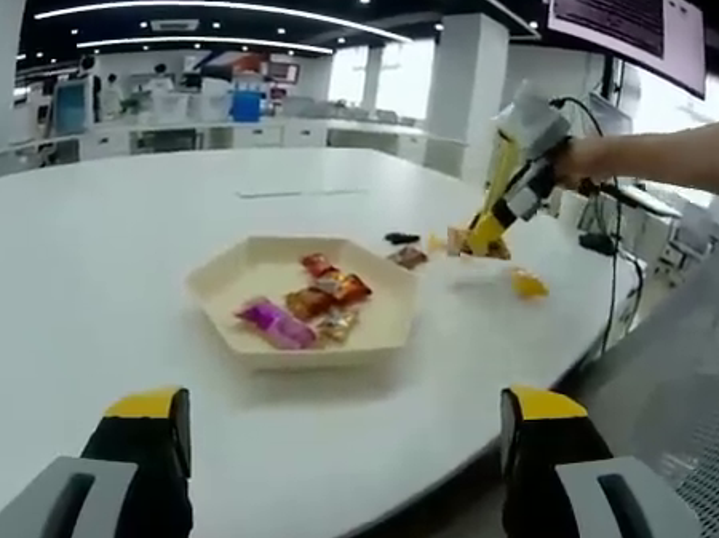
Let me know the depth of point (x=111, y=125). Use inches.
71.5 inches
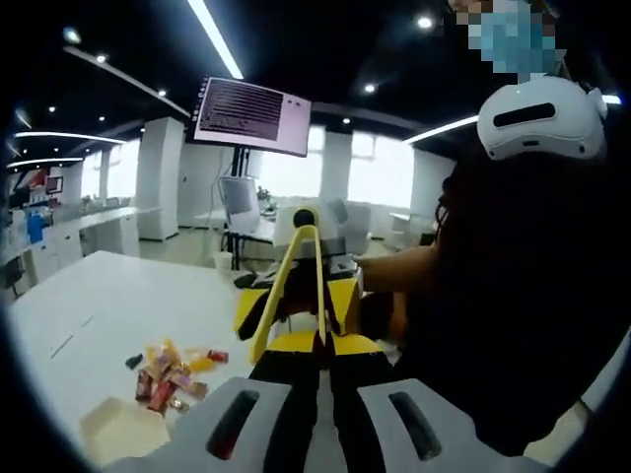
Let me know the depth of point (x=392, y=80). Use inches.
97.6 inches
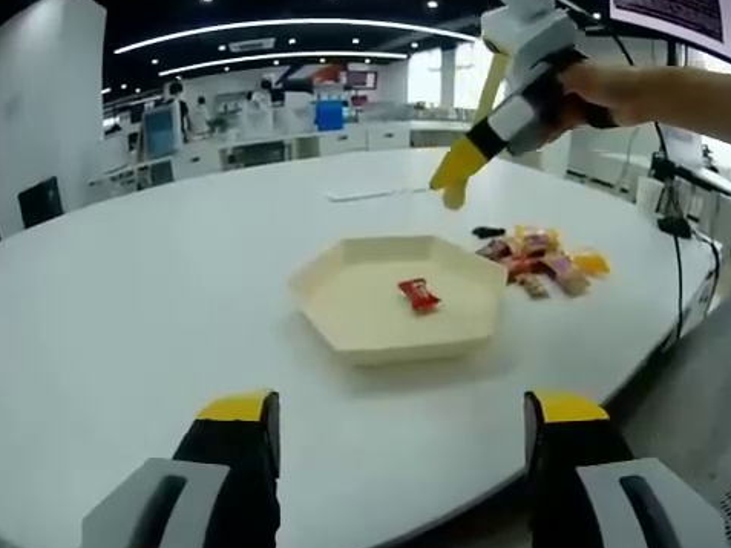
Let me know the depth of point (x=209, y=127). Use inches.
180.9 inches
